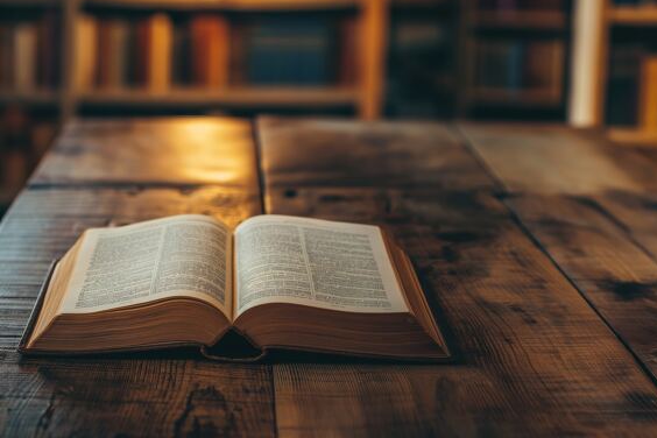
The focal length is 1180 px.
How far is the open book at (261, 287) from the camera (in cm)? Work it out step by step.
Opposite edges: (18, 346), (447, 346)
True span ~ 39.1 cm
Span in pixels = 447 - 18 = 429 px
Distance = focal length * true span / span in pixels = 1180 * 39.1 / 429 = 107.5 cm
